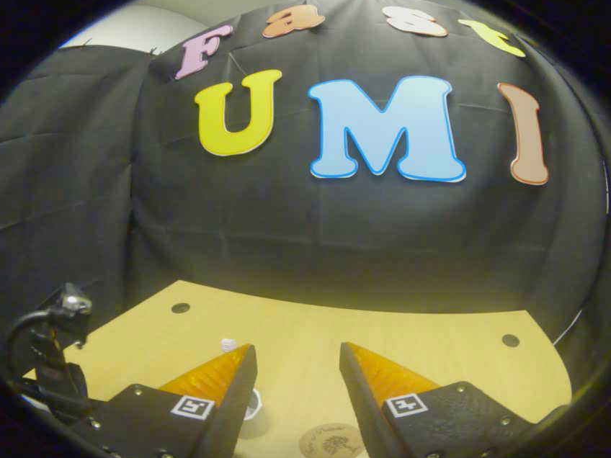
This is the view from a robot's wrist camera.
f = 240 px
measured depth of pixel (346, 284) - 60.3 cm
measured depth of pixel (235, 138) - 66.7 cm
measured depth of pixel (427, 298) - 52.0 cm
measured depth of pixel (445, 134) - 42.1 cm
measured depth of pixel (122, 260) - 82.2 cm
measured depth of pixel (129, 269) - 84.9 cm
